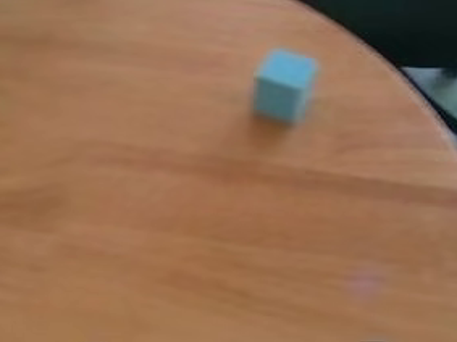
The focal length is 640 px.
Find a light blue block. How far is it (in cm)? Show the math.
Position in the image: (286, 75)
Edge pixels: (272, 116), (293, 53)
Apparent size = sqrt((293 - 272)^2 + (116 - 53)^2) = 66 px
Real size ≈ 4.1 cm
Distance from the camera = focal length * real size / apparent size = 640 * 4.1 / 66 = 39.8 cm
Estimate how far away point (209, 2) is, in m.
0.50
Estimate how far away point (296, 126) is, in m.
0.40
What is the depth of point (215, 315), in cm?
31.4
